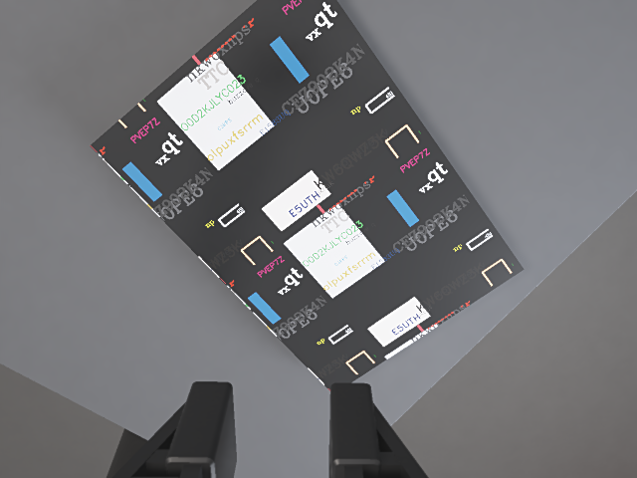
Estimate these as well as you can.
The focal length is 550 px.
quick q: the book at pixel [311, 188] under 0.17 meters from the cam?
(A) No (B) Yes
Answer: (A)
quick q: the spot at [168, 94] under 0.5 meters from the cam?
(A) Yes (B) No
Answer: (A)
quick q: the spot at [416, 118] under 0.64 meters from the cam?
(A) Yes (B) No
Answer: (A)
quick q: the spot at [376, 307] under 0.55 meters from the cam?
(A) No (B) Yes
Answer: (B)
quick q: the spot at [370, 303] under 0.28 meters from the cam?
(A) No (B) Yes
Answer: (A)
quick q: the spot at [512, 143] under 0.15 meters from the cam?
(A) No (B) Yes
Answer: (A)
